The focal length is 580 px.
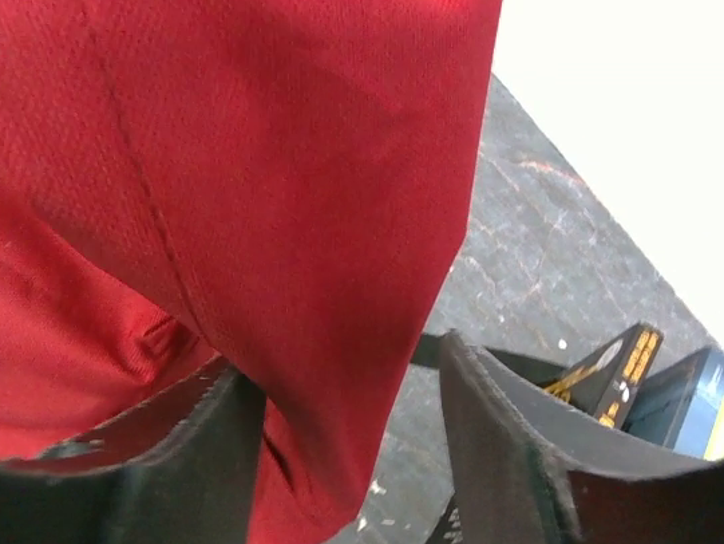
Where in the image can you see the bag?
(197,152)

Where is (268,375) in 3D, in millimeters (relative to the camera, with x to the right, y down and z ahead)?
(-19, 21, 116)

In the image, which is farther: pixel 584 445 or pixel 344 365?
pixel 344 365

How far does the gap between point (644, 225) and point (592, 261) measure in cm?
8.6

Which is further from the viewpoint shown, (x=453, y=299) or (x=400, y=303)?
(x=453, y=299)

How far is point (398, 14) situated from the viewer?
95 millimetres

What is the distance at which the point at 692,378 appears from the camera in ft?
1.035

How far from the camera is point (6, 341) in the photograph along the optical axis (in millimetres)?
203

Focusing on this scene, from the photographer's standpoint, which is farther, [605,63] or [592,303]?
[605,63]

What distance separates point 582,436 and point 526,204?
0.513 meters

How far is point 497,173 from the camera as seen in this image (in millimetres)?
584

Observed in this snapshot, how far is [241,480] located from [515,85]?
640 mm

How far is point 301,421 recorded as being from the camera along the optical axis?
0.132 m

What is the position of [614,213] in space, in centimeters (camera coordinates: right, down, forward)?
(25.7, -5.9, 58.7)

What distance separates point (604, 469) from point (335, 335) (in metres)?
0.068

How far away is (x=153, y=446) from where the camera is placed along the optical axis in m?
0.077

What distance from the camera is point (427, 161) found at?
0.114 meters

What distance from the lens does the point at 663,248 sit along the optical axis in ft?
1.862
